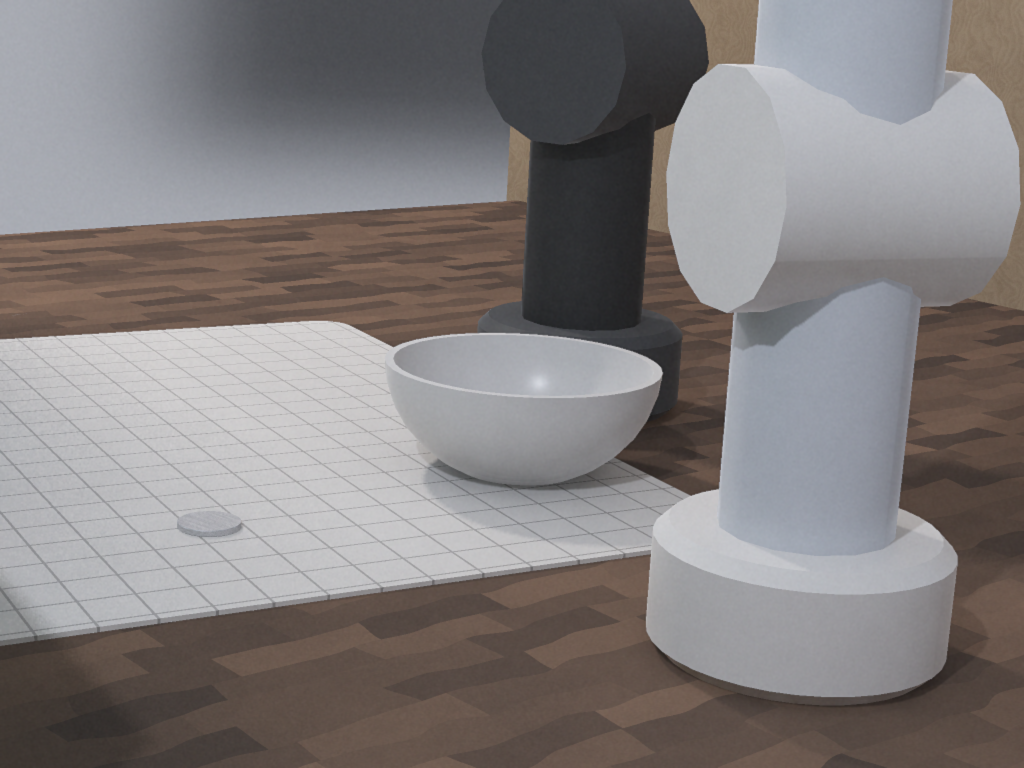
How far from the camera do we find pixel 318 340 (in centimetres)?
81.7

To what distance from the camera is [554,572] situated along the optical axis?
1.764 ft

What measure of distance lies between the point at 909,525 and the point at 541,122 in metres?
0.255

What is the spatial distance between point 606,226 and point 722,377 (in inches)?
5.15

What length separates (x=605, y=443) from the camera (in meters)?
0.601

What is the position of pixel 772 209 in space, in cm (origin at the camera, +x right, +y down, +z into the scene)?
(6.1, -4.1, 42.4)

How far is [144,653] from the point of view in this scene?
0.462m

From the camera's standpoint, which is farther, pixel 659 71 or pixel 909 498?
pixel 659 71

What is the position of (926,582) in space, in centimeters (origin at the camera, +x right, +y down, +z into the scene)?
(10.4, 5.0, 45.2)

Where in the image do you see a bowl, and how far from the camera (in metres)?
(521, 423), 0.585 metres

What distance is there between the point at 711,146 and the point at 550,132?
232 millimetres

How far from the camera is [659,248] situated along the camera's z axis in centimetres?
112.6

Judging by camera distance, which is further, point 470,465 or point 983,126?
point 470,465

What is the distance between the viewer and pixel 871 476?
1.494 feet

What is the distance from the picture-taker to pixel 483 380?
26.35 inches

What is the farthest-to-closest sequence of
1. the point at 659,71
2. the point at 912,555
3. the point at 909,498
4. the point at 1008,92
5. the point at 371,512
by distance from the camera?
the point at 1008,92 > the point at 659,71 > the point at 909,498 > the point at 371,512 > the point at 912,555

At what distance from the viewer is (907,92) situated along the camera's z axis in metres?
0.432

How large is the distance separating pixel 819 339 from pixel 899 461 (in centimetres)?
4.4
